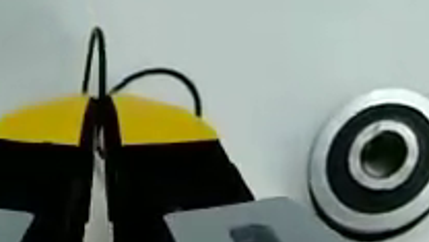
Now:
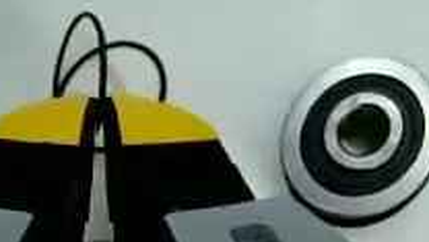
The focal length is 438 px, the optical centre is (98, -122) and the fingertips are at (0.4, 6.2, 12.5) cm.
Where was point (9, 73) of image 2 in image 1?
[40, 92]
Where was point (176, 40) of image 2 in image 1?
[205, 64]
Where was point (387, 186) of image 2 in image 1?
[403, 204]
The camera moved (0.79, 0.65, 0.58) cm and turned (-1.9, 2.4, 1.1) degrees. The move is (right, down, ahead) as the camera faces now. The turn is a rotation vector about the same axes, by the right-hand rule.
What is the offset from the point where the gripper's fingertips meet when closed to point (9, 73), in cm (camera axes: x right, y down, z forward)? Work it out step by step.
In image 1: (40, 92)
Lens distortion: too large to triangulate
Estimated depth ≈ 16.9 cm
Right of the camera ≈ -3.7 cm
Down from the camera ≈ 8.2 cm
Offset = (right, down, depth) - fingertips = (-3.7, 8.2, 16.9) - (0.4, 6.2, 12.5) = (-4.1, 2.0, 4.4) cm
Would closing now pinch that exact spot? no
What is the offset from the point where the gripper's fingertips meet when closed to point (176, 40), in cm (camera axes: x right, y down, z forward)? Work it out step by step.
In image 1: (205, 64)
Lens distortion: too large to triangulate
Estimated depth ≈ 14.5 cm
Right of the camera ≈ 2.7 cm
Down from the camera ≈ 5.7 cm
Offset = (right, down, depth) - fingertips = (2.7, 5.7, 14.5) - (0.4, 6.2, 12.5) = (2.3, -0.5, 2.0) cm
Would closing now pinch that exact spot? no
